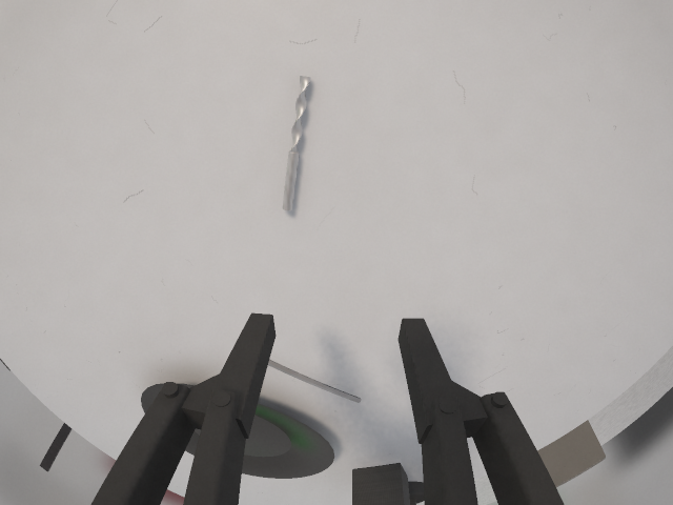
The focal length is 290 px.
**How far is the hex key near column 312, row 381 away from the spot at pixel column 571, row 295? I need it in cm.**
18.8 cm.

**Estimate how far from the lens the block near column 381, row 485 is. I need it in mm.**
236 mm.

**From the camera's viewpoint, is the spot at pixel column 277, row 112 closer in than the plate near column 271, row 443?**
Yes.

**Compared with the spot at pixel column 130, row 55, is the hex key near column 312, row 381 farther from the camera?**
Yes.

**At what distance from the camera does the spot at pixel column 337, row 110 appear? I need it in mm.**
110 mm.

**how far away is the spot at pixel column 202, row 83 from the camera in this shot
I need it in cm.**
10.4 cm.

